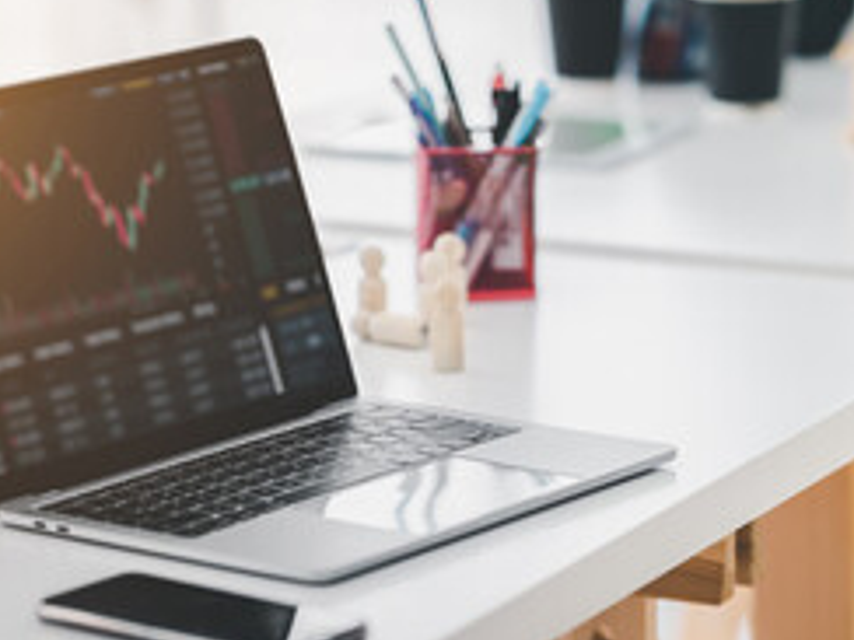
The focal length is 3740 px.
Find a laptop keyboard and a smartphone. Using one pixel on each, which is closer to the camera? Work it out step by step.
Laptop keyboard: pixel (278, 470), depth: about 163.9 cm
Smartphone: pixel (204, 620), depth: about 146.8 cm
Compare the depths: 146.8 < 163.9
Closer: smartphone
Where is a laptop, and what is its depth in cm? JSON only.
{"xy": [183, 333], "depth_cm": 168.9}
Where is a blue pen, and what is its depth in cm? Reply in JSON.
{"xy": [505, 162], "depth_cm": 195.1}
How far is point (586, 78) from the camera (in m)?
2.624
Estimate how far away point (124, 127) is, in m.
1.696
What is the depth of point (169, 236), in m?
1.706
